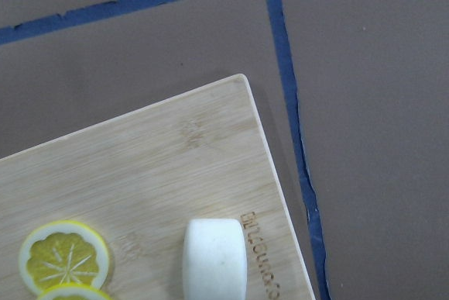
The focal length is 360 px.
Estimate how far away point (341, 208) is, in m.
0.254
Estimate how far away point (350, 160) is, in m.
0.249
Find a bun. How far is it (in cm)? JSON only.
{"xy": [216, 268], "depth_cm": 20.5}
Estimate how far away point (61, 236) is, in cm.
23.7
